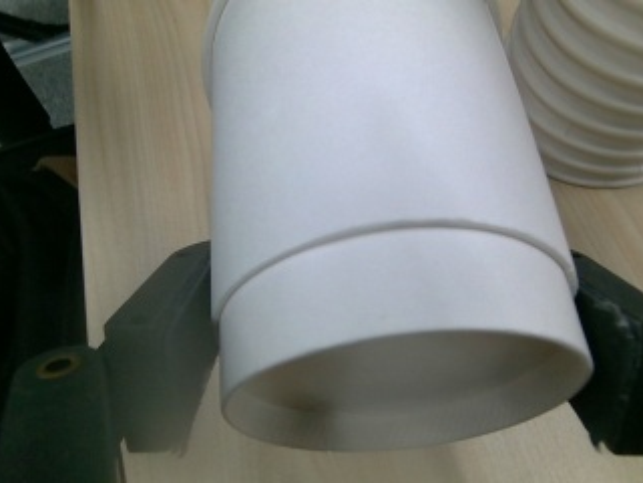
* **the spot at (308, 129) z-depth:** 64 mm
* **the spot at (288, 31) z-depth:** 73 mm
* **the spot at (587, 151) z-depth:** 164 mm
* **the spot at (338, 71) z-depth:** 66 mm
